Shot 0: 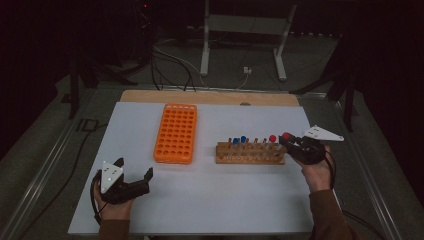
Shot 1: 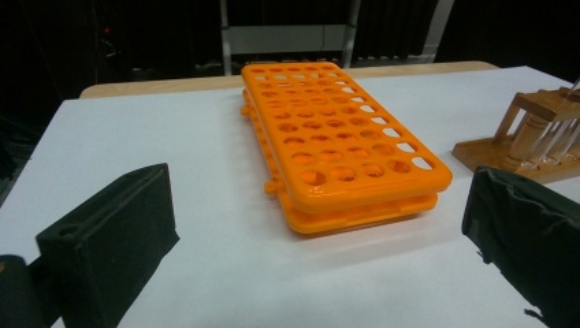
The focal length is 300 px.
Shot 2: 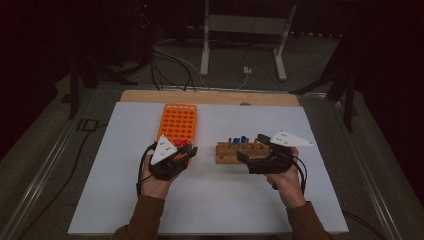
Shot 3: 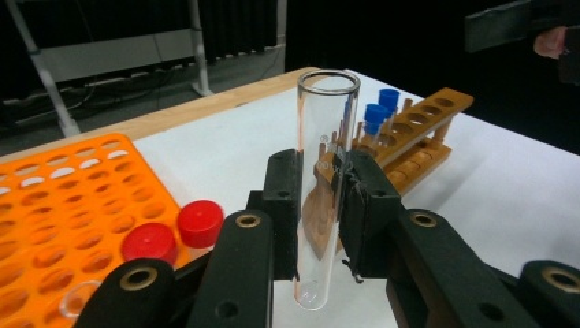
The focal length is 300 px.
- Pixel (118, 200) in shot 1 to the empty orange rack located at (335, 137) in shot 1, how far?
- 20.3 cm
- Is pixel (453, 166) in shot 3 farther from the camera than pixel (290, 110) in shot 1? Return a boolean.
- True
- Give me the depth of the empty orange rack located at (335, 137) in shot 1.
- 25.2 cm
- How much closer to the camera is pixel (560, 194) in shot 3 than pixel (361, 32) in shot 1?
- 190.6 cm
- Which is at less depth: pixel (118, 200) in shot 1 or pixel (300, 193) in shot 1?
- Pixel (118, 200) in shot 1
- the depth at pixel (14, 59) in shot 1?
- 105.2 cm
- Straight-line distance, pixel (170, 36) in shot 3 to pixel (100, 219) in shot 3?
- 166.8 cm
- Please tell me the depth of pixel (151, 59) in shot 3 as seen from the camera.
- 162.0 cm
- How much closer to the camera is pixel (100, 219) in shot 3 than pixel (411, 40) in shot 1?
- 220.7 cm
